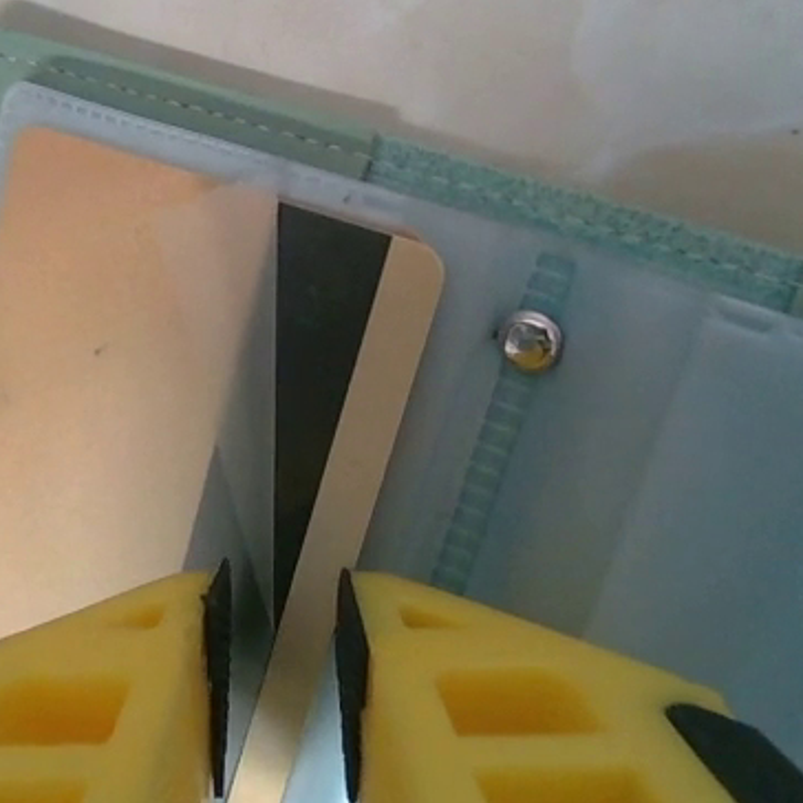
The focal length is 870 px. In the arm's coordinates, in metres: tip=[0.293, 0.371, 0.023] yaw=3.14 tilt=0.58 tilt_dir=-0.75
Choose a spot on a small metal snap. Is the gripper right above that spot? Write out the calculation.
Small metal snap: pixel (530, 334)
Where the gripper would land: (309, 591)
Error right in the image ≈ 0.024 m
Error up in the image ≈ 0.030 m
Image right, in the arm's axes = (cos(yaw), sin(yaw)) = (cos(3.14), sin(3.14)) = (-1.000, 0.002)
Image up, in the arm's axes = (-sin(yaw), cos(yaw)) = (-0.002, -1.000)
Move = error right × image right + error up × image up = 0.024 × (-1.000, 0.002) + 0.030 × (-0.002, -1.000) = (-0.024, -0.030) m
Goal = tip + move = (0.293, 0.371) + (-0.024, -0.030) = (0.269, 0.341) m
Length of the move = √((-0.024)² + (-0.030)²) = 0.038 m
Lined up (within 0.02 m)? 0.038 ≥ 0.02, so no
